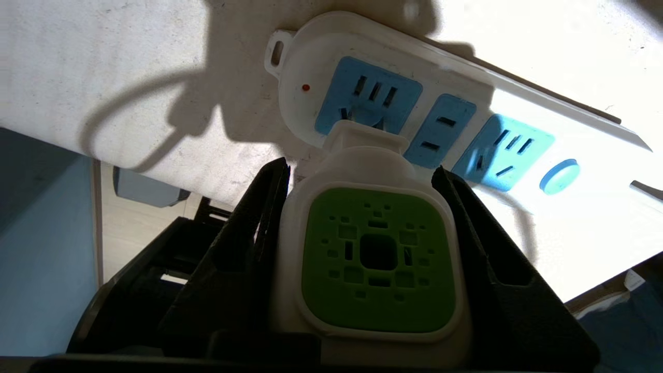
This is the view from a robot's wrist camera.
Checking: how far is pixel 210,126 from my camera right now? About 18.2 cm from the camera.
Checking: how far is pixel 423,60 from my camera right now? About 13.9 cm from the camera.
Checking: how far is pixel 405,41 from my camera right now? About 14.2 cm from the camera.
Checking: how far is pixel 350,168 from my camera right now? About 10.0 cm from the camera.
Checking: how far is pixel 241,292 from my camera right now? About 7.4 cm from the camera.
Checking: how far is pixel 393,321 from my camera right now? About 7.3 cm from the camera.
